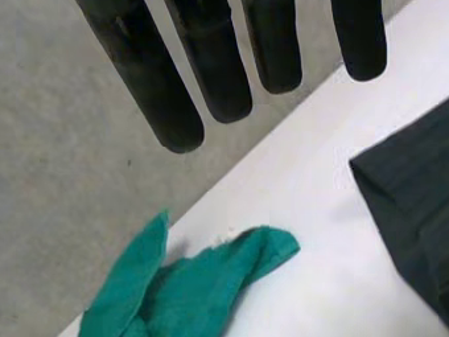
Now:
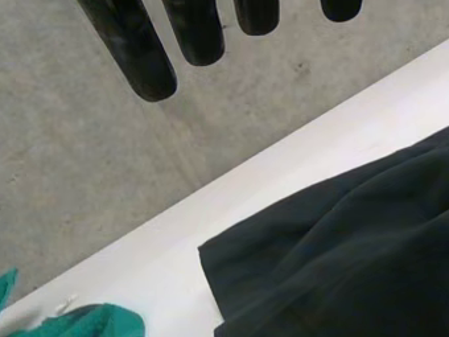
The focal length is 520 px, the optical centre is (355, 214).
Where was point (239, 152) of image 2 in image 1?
[318, 73]
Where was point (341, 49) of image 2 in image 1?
out of view
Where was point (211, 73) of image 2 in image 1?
hidden
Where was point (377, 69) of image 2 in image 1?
out of view
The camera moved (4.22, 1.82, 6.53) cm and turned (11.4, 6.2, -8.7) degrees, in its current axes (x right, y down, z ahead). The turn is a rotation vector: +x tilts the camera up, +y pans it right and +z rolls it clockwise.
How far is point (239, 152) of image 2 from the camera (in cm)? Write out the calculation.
Same point in image 1: (318, 73)
Lens distortion: small
With the camera's turn undone = (318, 73) rotated by (-11.4, -6.2, 8.7) degrees = (277, 170)
Shift in x = 277 - 239 = 38 px
Pixels from centre = 277 - 355 = -78 px
Depth = (focal length · move right - pixels from centre · move ahead) / shift = (520 · 4.22 - (-78) · 6.53) / 38 = (2194.4 - (-509.34)) / 38 = 2703.74 / 38 = 71.2 cm
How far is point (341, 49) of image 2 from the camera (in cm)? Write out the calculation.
Same point in image 1: out of view, so can't triangulate
Depth ≈ 77.6 cm
